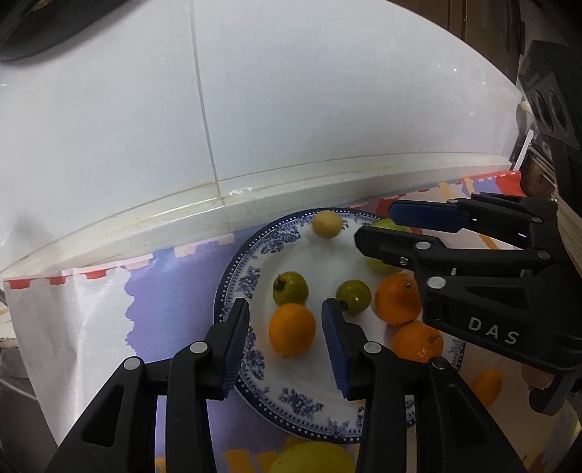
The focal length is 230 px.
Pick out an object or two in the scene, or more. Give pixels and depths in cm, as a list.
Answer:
- pale speckled stone ledge [288, 193]: 22.5 cm

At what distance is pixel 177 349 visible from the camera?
0.498 ft

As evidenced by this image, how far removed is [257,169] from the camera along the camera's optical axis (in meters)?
0.209

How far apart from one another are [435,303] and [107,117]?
0.740 ft

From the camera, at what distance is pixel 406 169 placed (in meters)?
0.265

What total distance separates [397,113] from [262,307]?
0.797ft

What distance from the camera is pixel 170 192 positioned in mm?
188

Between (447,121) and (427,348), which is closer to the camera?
(427,348)

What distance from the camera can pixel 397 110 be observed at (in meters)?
0.209

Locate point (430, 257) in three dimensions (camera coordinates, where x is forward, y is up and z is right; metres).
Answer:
(0.082, -0.008, 0.057)

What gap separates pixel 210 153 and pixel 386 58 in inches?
7.56

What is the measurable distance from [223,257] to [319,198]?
0.377ft

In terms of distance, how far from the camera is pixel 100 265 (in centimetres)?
17.6

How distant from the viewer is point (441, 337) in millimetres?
127

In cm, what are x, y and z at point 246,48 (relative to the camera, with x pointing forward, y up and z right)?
(12.7, 13.9, -3.1)

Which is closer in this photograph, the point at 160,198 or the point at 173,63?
the point at 173,63

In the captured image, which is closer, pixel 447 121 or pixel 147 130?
pixel 147 130

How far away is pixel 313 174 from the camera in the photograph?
0.235 m
